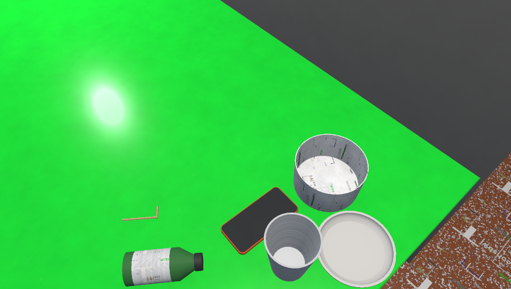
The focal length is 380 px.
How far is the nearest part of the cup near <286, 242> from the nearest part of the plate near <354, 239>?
1.6 centimeters
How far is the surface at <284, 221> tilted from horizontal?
82°
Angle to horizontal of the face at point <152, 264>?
12°
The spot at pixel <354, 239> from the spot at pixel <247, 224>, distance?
19.9 centimeters
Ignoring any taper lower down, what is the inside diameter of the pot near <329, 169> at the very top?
13.5 centimeters
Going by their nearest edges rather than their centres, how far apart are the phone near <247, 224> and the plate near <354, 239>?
5.3 centimeters
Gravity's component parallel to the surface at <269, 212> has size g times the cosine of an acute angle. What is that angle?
90°
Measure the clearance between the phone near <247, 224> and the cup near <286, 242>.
2.9 centimeters
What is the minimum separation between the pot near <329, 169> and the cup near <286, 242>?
7.6 centimeters
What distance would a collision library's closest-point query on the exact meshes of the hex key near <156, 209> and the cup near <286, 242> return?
22.7 centimeters
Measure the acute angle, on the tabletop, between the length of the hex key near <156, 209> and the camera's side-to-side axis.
5°
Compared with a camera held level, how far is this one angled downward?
53°
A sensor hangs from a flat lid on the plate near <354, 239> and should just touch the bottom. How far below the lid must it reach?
1.4 centimeters
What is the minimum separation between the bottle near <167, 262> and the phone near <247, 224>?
5.7 centimeters
